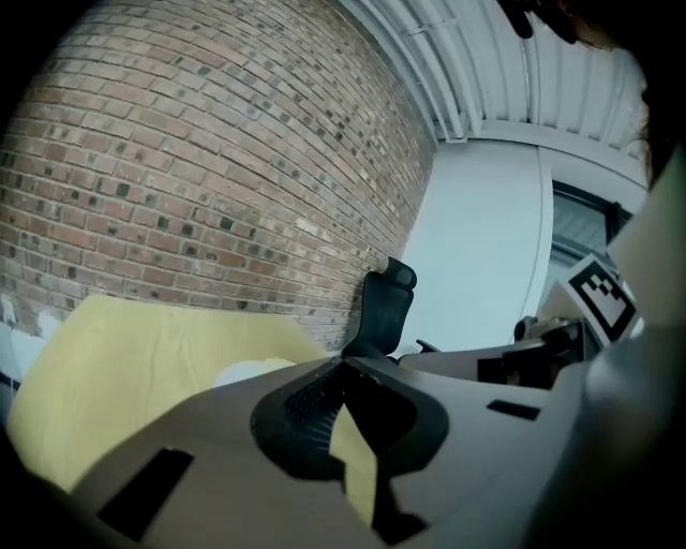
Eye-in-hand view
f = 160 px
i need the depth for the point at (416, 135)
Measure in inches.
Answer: Around 42.5 inches.
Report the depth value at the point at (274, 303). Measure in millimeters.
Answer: Approximately 742 millimeters.
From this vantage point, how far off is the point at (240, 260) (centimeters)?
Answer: That's 57.4 centimeters.
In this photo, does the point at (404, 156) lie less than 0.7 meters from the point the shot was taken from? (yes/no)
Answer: no
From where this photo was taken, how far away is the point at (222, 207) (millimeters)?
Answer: 469 millimeters, roughly.
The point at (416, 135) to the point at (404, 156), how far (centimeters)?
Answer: They're about 32.8 centimeters apart.
